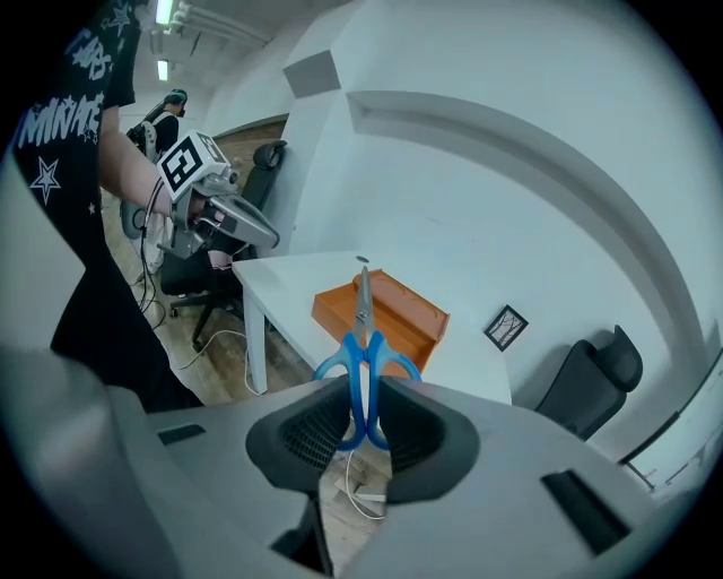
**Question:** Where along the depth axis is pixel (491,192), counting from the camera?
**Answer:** 527 millimeters.

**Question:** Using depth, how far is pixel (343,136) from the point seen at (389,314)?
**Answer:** 937 millimeters.

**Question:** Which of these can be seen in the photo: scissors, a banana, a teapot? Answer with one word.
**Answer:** Scissors

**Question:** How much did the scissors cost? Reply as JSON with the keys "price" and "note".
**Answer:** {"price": null, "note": "The price can't be told from the photo."}

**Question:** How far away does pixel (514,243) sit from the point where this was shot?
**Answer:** 528 millimeters.

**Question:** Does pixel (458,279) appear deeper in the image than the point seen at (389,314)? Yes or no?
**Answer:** Yes.

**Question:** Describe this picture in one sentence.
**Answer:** A gripper holds a pair of scissors with blue handles in front of a white table with an open orange box on it, while a person on the left holds another gripper device and office chairs stand nearby.

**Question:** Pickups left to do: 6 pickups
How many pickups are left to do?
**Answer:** There are 6 pickups left to do.

